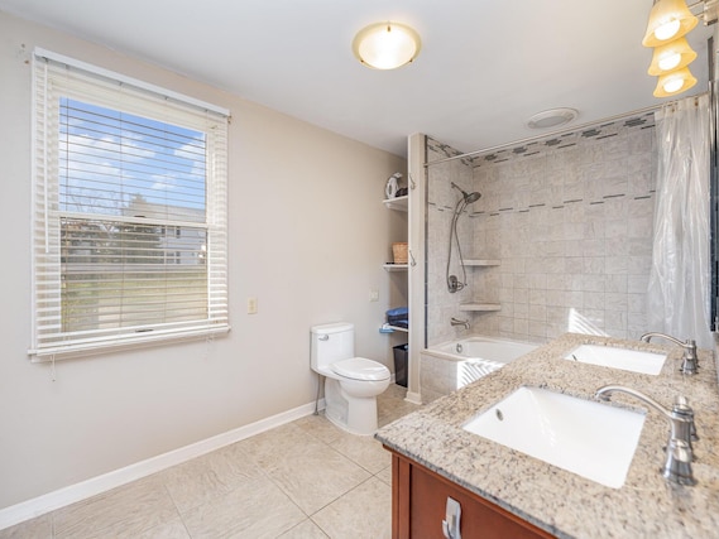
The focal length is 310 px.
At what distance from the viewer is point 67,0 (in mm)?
1465

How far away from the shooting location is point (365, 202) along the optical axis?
10.1 ft

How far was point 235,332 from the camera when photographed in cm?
223

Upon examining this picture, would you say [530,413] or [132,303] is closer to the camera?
[530,413]

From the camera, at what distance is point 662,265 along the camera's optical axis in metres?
1.91

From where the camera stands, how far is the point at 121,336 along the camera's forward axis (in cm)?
179

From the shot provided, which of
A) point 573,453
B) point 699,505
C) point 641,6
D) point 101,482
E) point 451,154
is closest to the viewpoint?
point 699,505

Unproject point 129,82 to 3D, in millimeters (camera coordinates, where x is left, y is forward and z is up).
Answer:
(1289, 1796, 1051)

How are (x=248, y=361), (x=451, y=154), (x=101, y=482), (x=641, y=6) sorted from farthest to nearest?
(x=451, y=154), (x=248, y=361), (x=101, y=482), (x=641, y=6)

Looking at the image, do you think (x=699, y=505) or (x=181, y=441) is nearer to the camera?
(x=699, y=505)

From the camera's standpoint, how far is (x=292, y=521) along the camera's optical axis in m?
1.53

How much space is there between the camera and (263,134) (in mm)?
2363

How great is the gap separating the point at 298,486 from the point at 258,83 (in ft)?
8.21

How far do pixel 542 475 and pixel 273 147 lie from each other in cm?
247

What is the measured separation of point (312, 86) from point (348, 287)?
5.35ft

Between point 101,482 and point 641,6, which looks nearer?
point 641,6

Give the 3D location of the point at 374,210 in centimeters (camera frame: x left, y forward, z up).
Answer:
(-16, 315, 60)

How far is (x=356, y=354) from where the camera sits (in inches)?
118

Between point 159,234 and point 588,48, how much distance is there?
2678 millimetres

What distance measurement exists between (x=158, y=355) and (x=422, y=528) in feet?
5.92

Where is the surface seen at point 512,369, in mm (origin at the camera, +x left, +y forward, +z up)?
(-658, 1314, -429)

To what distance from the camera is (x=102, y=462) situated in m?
1.75

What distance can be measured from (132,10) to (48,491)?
94.2 inches
